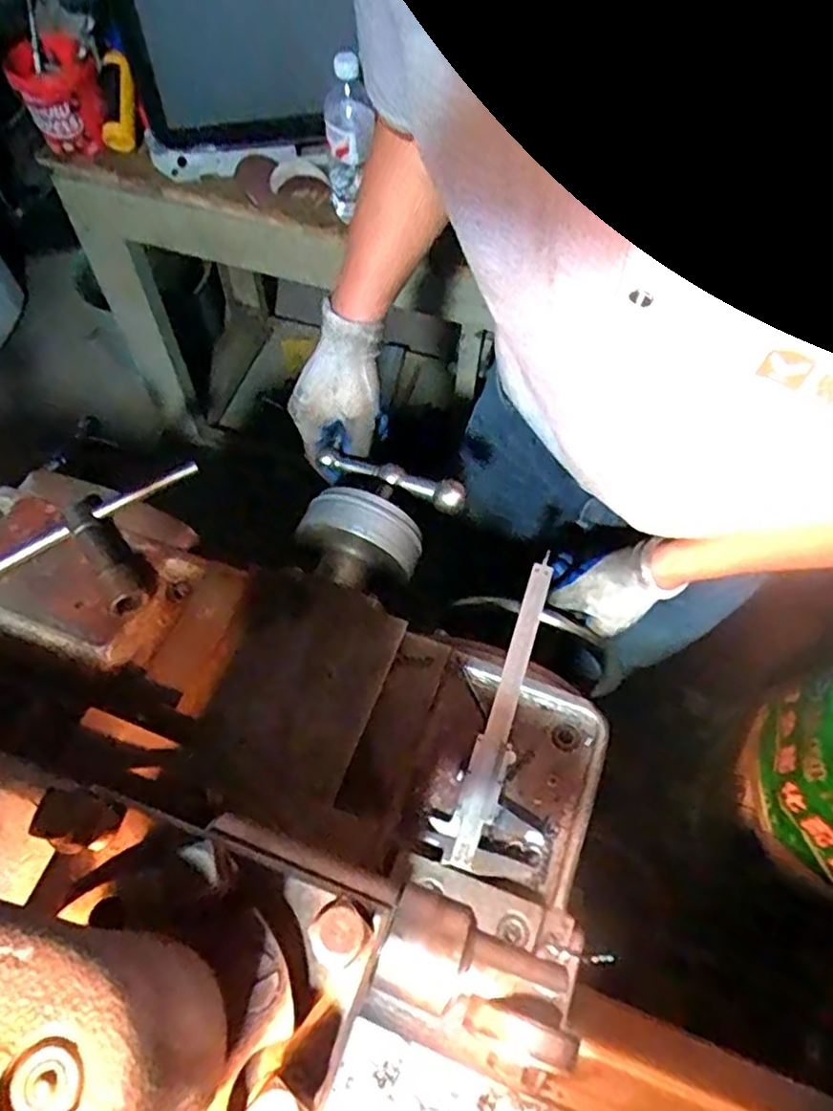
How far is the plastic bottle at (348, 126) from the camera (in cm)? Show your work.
Edge pixels: (347, 50), (347, 225)
True size ≈ 24.9 cm
Apparent size = 225 − 50 = 175 px
Focal length ≈ 690 px
Distance = focal length × true size ÷ apparent size = 690 × 24.9 ÷ 175 = 98.2 cm
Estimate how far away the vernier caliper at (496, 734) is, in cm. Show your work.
Edge pixels: (546, 560), (429, 844)
True size ≈ 22.0 cm
Apparent size = √((546 − 429)² + (844 − 560)²) = 307 px
Distance = focal length × true size ÷ apparent size = 690 × 22.0 ÷ 307 = 49.4 cm
